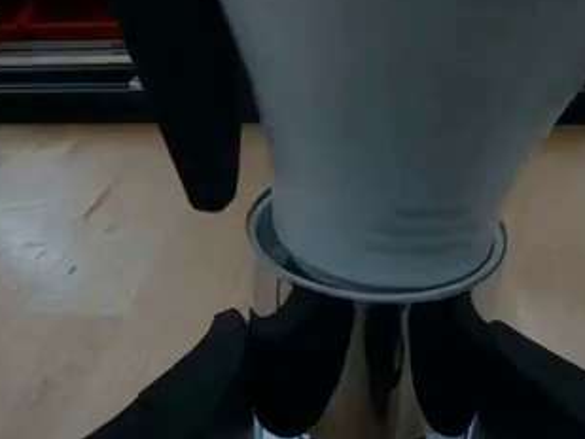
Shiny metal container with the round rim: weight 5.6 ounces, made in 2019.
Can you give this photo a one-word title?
Nesting
Compute the depth of the point at <309, 371> in camera coordinates. Use centimetres. Leave out the unit.
8.3
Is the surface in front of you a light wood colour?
Yes, it is a pale, wood-coloured surface.
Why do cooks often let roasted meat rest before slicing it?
Resting helps the meat keep more of its juices when it is cut.
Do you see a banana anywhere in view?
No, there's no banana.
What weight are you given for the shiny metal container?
5.6 ounces
